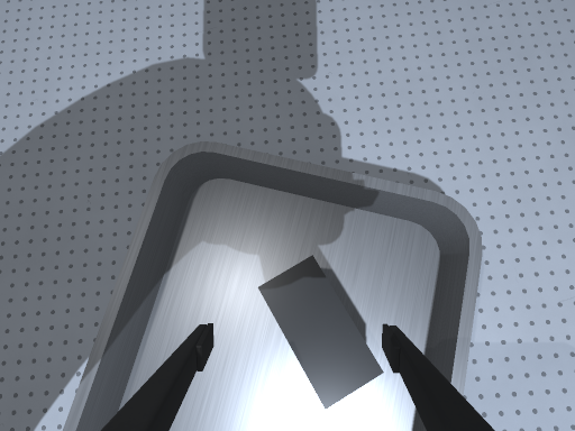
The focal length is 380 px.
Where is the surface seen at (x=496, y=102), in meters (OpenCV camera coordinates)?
(0.186, -0.100, 0.336)

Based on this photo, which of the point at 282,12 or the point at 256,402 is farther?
the point at 282,12

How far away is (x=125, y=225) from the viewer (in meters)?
0.322

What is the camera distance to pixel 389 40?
356 mm

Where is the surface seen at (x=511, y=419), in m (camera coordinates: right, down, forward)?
(0.162, 0.147, 0.273)

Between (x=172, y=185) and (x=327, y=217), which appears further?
(x=327, y=217)

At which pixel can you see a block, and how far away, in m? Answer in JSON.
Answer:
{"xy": [320, 331], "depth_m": 0.231}

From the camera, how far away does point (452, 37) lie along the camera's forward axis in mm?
354

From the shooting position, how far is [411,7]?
36.5 cm

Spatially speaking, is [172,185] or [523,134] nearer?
[172,185]

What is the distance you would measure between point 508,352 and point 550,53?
0.887 ft

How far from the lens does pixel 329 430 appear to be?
0.273 meters

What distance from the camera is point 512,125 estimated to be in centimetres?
33.0

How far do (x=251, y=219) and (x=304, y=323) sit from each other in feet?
0.368

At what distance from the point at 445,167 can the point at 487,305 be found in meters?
0.117

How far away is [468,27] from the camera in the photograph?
356 mm

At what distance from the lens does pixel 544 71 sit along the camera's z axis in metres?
0.341

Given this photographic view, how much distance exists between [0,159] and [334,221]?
1.002 feet

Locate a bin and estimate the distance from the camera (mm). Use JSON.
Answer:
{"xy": [247, 239], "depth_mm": 311}
